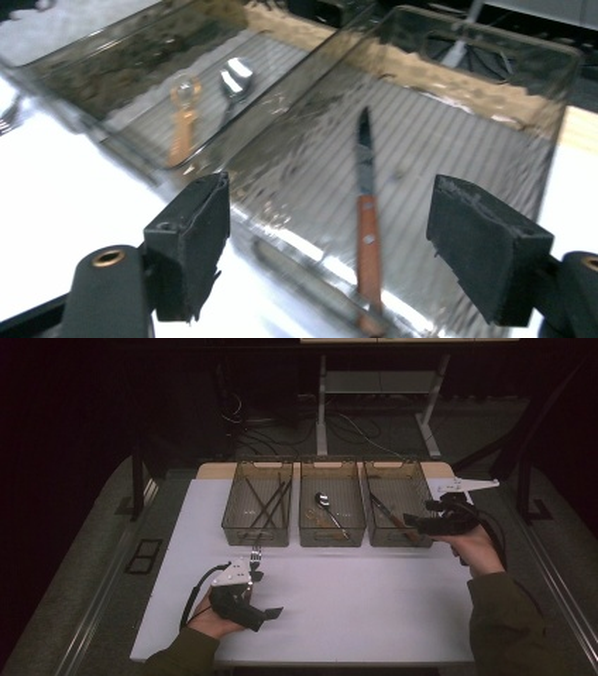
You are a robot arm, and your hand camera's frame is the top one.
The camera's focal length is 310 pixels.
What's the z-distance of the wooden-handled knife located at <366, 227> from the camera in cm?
That's 22.0 centimetres.
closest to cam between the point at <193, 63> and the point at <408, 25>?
The point at <408, 25> is the nearer one.
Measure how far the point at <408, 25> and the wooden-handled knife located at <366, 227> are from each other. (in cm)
I get 20.4 centimetres.
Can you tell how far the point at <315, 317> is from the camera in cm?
Depth: 19.5 centimetres.
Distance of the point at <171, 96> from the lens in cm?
Maybe 32.8 centimetres.
